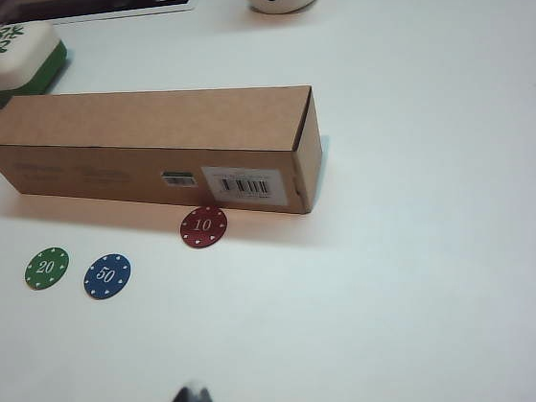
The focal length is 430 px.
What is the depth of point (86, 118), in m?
0.361
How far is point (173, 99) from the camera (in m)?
0.344
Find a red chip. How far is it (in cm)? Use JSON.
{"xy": [202, 227], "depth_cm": 34.7}
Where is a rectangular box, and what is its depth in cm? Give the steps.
Location: (144, 134)
Endpoints: (146, 92), (150, 202)
Size in pixels = sqrt((150 - 146)^2 + (202 - 92)^2) = 110 px
True size ≈ 9.1 cm
Distance = focal length * true size / size in pixels = 430 * 9.1 / 110 = 35.6 cm
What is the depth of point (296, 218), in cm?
32.9
